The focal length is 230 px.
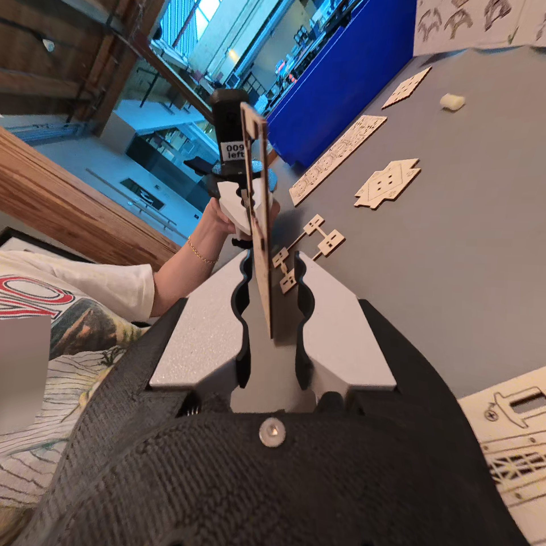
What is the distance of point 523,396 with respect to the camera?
84 millimetres

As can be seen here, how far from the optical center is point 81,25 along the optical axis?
325.7cm

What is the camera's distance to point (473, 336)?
10.6cm

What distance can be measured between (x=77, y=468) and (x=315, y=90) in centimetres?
47.4

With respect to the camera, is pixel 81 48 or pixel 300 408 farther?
pixel 81 48

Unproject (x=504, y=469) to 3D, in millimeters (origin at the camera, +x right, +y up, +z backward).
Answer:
(79, -67, -78)

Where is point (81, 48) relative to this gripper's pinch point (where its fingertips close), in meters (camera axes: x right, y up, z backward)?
(-2.921, 3.414, -3.341)

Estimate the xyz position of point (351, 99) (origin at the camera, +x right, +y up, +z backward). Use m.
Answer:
(0.132, 0.291, -0.384)

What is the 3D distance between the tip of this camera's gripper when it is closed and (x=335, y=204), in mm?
160

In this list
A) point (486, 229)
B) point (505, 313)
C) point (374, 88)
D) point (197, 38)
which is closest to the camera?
point (505, 313)

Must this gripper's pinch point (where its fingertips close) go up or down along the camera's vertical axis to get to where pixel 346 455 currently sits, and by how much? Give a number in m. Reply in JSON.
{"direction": "down", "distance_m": 0.051}

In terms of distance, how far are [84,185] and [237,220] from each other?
0.946m

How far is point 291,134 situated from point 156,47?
5839 mm

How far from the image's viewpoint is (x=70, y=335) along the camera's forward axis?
29.9 cm

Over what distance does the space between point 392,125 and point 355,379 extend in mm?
332

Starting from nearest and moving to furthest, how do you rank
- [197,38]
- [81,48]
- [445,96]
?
[445,96], [81,48], [197,38]

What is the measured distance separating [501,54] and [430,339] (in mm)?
277

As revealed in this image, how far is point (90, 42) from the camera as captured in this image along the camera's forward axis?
354.7cm

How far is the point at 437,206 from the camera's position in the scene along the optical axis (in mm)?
164

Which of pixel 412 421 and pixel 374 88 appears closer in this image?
pixel 412 421

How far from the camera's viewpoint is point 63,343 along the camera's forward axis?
11.43 inches

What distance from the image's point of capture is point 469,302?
0.379ft

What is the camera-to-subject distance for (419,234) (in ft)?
0.530

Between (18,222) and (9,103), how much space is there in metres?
3.198

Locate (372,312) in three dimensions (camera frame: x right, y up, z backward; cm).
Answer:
(3.8, -1.5, -8.7)

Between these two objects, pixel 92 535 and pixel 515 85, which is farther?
pixel 515 85

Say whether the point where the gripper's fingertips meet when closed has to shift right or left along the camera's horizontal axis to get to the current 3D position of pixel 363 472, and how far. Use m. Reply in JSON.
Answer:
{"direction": "right", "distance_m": 0.017}
